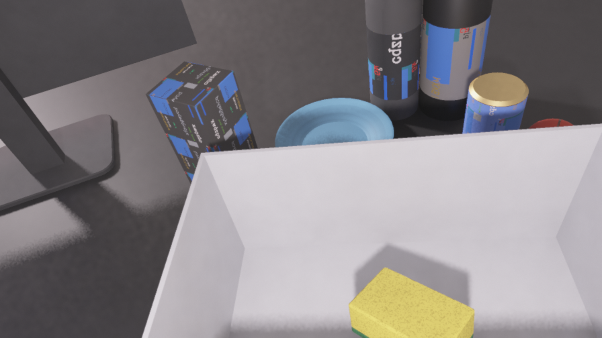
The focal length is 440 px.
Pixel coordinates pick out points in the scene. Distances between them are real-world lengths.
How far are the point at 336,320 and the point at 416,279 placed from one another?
4.02 inches

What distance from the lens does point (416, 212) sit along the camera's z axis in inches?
19.17

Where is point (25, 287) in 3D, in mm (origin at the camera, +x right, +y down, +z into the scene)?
(-363, 157, 576)

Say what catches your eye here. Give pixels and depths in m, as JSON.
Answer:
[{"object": "box", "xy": [201, 113], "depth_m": 0.474}, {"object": "sponge", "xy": [407, 310], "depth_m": 0.383}]

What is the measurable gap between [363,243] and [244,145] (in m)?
0.193

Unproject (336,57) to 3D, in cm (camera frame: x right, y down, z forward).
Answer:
(6.8, -21.7, 84.7)

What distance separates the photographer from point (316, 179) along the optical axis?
45.8cm

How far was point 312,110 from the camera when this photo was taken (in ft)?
2.344

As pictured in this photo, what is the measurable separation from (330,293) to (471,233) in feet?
0.586

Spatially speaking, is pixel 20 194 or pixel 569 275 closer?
pixel 569 275

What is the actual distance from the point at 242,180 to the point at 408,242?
21.7 centimetres

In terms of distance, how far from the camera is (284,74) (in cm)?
83.5

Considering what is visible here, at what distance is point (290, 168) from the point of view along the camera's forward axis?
0.449 meters

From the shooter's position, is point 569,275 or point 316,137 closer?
point 569,275

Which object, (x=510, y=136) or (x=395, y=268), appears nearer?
(x=510, y=136)

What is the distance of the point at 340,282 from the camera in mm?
506

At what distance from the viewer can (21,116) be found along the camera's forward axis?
65.8cm

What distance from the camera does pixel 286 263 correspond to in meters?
0.535
